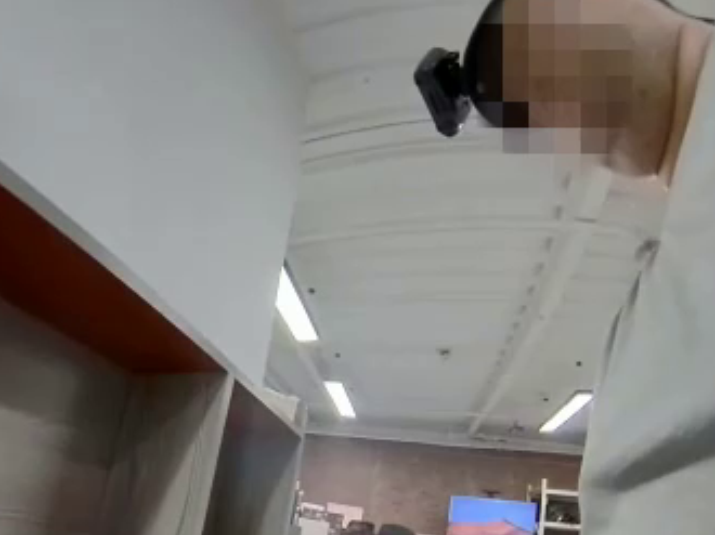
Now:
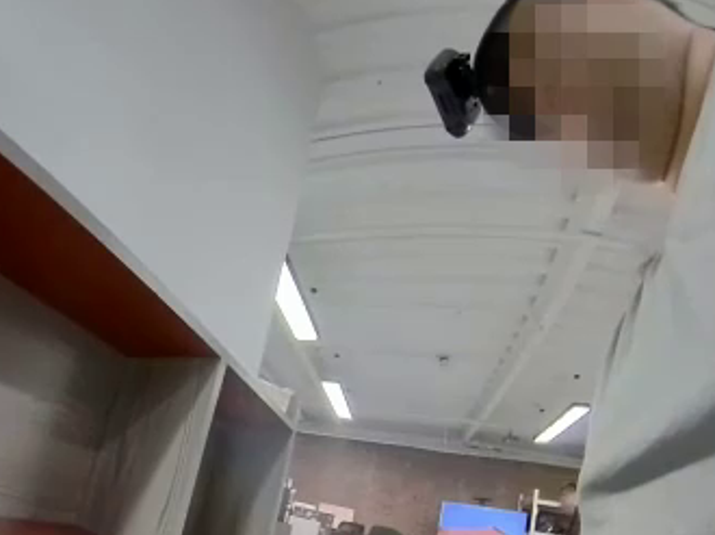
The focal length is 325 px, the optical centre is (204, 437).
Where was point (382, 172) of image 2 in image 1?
[373, 170]
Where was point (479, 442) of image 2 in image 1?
[485, 435]
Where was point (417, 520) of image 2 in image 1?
[426, 516]
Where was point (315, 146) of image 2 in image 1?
[305, 148]
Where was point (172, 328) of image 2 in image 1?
[178, 344]
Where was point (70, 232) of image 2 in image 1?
[72, 256]
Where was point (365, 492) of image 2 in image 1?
[373, 490]
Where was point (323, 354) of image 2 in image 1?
[325, 354]
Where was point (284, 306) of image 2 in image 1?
[284, 310]
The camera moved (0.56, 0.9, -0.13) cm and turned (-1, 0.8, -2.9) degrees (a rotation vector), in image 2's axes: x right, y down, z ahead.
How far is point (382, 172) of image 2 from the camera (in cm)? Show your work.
Same point in image 1: (373, 170)
Lens distortion: too large to triangulate
Estimated depth ≈ 128.5 cm
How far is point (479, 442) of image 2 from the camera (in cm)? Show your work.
Same point in image 1: (485, 435)
Lens distortion: too large to triangulate
Estimated depth ≈ 401.2 cm
